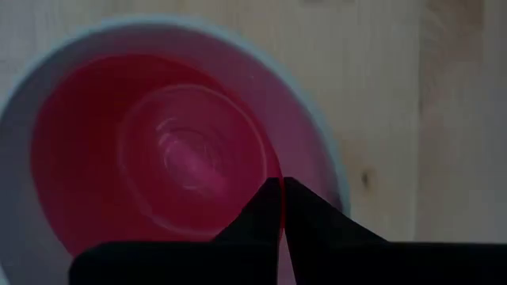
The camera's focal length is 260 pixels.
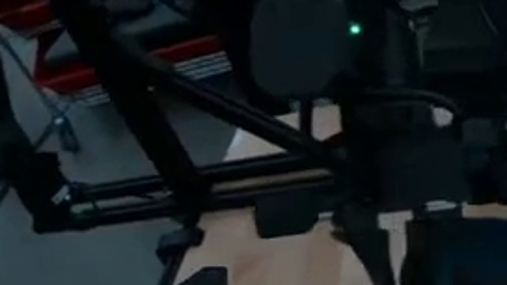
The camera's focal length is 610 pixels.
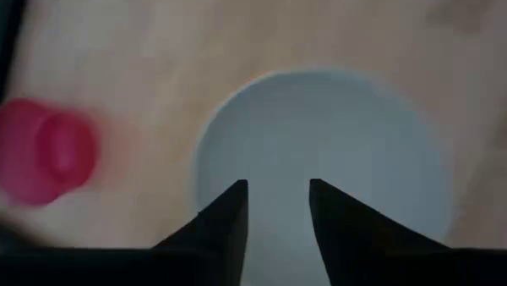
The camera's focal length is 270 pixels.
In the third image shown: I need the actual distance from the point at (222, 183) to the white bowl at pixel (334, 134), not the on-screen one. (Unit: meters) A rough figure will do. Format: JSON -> {"result_m": 0.11}
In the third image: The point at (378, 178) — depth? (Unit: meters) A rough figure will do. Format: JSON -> {"result_m": 0.24}
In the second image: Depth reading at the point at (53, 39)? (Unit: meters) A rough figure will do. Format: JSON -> {"result_m": 2.71}
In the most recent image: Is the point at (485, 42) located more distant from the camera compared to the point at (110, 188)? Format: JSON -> {"result": false}
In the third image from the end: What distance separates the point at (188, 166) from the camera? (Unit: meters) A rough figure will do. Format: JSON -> {"result_m": 0.14}
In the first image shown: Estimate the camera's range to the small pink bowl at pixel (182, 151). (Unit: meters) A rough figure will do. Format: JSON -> {"result_m": 0.14}
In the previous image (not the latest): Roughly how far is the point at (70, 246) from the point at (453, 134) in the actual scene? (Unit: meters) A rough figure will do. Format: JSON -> {"result_m": 2.14}
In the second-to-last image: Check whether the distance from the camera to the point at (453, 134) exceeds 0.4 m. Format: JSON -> {"result": false}
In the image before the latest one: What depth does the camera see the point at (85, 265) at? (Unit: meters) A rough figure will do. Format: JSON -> {"result_m": 2.15}
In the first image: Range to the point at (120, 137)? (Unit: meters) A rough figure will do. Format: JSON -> {"result_m": 0.14}
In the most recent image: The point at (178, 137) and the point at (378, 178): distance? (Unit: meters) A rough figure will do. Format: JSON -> {"result_m": 0.19}
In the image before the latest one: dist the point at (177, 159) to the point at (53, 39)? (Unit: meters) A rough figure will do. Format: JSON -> {"result_m": 2.18}
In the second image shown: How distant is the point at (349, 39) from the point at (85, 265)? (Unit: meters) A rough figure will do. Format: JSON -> {"result_m": 2.00}
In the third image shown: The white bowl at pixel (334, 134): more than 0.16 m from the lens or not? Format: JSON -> {"result": true}
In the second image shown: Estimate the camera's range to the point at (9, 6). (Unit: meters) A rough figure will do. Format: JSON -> {"result_m": 2.59}
